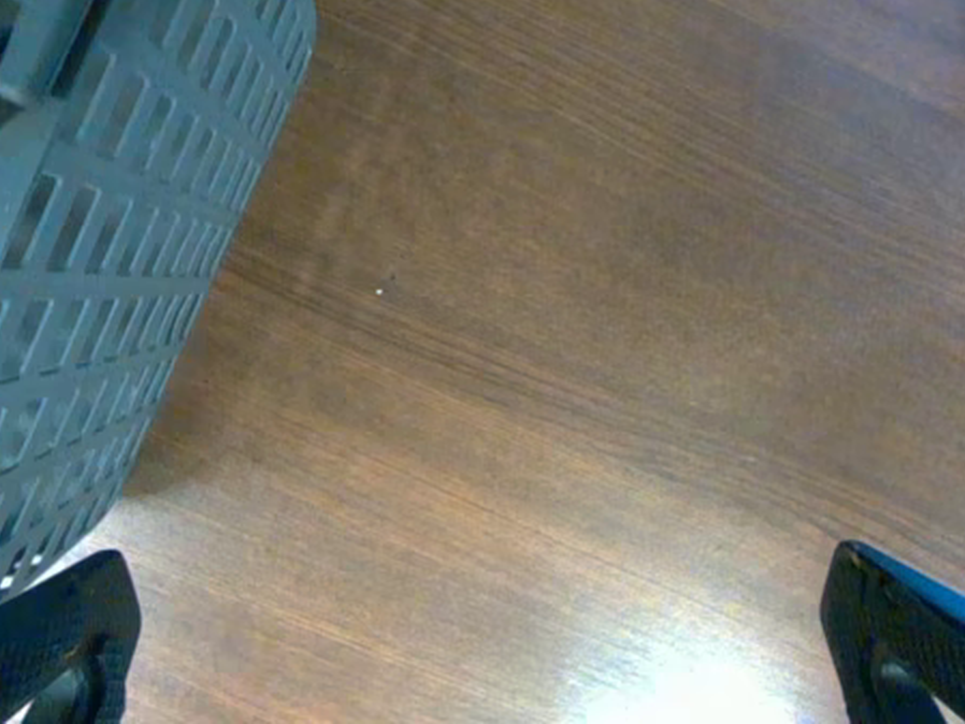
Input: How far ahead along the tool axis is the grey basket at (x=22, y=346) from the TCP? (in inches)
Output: 5 inches
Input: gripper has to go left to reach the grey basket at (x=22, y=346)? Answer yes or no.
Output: yes
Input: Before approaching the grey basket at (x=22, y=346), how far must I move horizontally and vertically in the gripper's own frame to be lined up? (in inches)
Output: left: 6 inches and down: 1 inch
